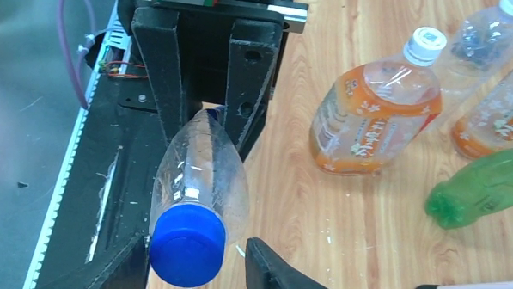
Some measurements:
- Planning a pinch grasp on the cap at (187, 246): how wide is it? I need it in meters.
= 0.029
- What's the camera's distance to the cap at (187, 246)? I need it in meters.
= 0.142
